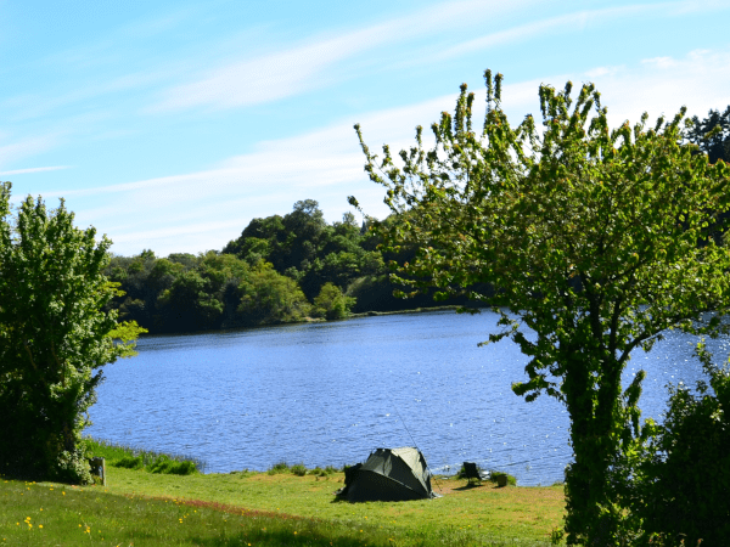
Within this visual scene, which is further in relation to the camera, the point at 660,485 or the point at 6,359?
the point at 6,359

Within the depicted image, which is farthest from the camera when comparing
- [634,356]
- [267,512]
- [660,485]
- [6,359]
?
[634,356]

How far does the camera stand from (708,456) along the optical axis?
12.2 metres

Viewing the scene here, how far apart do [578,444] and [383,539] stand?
3.98 meters

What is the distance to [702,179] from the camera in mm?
15168

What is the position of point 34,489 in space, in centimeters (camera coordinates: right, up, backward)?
(-827, -541, -2011)

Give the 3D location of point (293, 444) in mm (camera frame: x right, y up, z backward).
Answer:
(-3568, -8514, -41002)

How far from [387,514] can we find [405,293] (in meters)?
9.98

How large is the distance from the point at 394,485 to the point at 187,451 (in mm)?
16901

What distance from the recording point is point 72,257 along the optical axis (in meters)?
28.0

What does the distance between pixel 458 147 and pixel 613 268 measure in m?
3.56

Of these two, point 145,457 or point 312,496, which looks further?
point 145,457

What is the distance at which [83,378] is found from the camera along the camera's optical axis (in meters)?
27.8

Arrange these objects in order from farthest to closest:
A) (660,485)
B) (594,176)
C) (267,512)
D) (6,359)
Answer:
(6,359) > (267,512) > (594,176) > (660,485)

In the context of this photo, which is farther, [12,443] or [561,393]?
[12,443]

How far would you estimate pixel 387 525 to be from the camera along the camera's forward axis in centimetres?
1830

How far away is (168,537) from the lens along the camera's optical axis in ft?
40.7

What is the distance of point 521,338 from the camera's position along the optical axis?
633 inches

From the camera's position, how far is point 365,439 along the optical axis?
41.2 m

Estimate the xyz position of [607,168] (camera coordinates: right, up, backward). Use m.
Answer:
(4.27, 1.86, -15.02)

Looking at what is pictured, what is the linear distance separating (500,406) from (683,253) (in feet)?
105

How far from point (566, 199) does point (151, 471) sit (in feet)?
85.4

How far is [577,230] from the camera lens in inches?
591
